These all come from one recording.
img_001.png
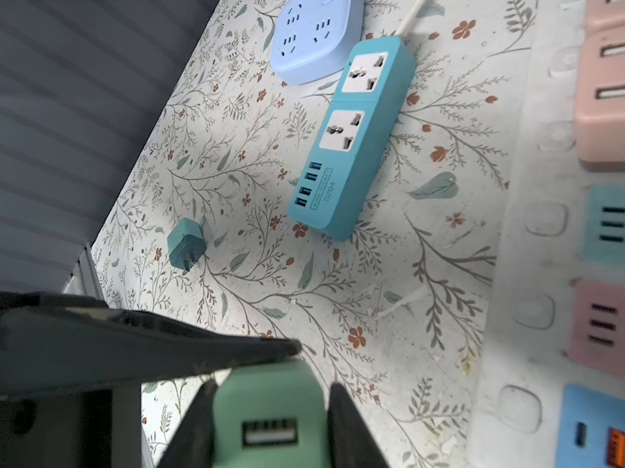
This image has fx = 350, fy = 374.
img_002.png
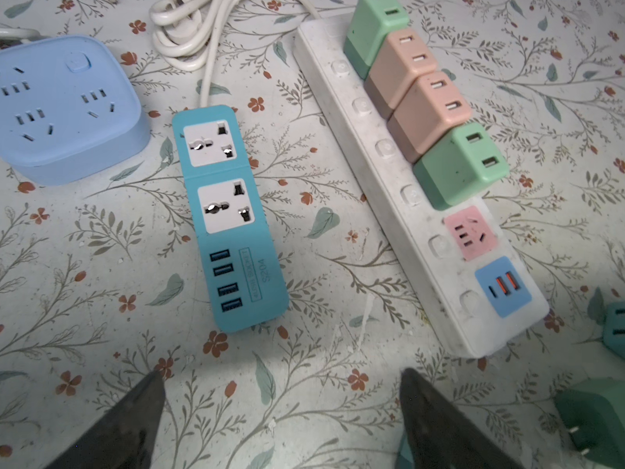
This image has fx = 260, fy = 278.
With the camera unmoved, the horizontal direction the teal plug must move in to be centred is left.
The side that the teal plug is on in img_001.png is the left.
